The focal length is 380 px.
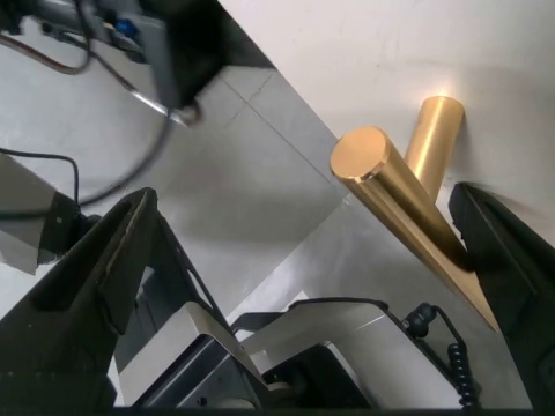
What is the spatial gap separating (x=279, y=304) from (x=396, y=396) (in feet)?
1.68

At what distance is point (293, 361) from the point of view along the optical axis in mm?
614

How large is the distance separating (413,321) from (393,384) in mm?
95

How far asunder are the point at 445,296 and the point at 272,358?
35.7cm

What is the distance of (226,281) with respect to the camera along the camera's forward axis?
3.260 feet

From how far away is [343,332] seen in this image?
0.60 meters

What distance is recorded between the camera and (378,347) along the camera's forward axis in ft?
1.85

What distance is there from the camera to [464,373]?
476 mm

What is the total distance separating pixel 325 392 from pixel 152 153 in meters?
0.52

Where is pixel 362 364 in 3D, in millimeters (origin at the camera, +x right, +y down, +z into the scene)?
(127, 234, 563)

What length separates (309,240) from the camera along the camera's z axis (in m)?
1.00

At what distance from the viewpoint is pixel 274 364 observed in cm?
62.2

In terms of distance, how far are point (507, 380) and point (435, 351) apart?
18.1cm

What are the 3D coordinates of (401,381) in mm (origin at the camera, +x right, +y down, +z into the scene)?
(173, 242, 524)

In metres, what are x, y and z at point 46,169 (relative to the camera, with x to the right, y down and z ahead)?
(-0.413, -0.069, 0.671)

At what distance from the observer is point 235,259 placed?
0.96 meters

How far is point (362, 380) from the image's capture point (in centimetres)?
55.2
